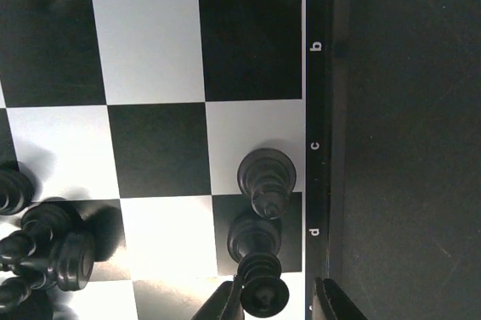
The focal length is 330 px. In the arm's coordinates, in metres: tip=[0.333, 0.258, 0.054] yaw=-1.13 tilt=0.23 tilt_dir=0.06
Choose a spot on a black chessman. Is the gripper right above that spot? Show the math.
Black chessman: pixel (253, 239)
Where the gripper would land: (278, 296)
Error right in the picture ≈ -0.006 m
Error up in the picture ≈ 0.010 m
Picture right, in the arm's axes = (cos(yaw), sin(yaw)) = (cos(-1.13), sin(-1.13)) = (0.427, -0.904)
Picture up, in the arm's axes = (-sin(yaw), cos(yaw)) = (0.904, 0.427)
Move = error right · picture right + error up · picture up = -0.006 · (0.427, -0.904) + 0.010 · (0.904, 0.427) = (0.006, 0.010) m
Goal = tip + move = (0.333, 0.258) + (0.006, 0.010) = (0.339, 0.268) m
Distance to move = √(0.006² + 0.010²) = 0.012 m
Lined up (within 0.02 m)? 0.012 < 0.02, so yes
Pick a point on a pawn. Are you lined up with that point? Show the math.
Pawn: pixel (18, 190)
Where the gripper would land: (278, 296)
Error right in the picture ≈ -0.082 m
Error up in the picture ≈ 0.028 m
Picture right, in the arm's axes = (cos(yaw), sin(yaw)) = (cos(-1.13), sin(-1.13)) = (0.427, -0.904)
Picture up, in the arm's axes = (-sin(yaw), cos(yaw)) = (0.904, 0.427)
Move = error right · picture right + error up · picture up = -0.082 · (0.427, -0.904) + 0.028 · (0.904, 0.427) = (-0.010, 0.086) m
Goal = tip + move = (0.333, 0.258) + (-0.010, 0.086) = (0.323, 0.344) m
Distance to move = √((-0.010)² + 0.086²) = 0.087 m
Lined up (within 0.02 m)? 0.087 ≥ 0.02, so no
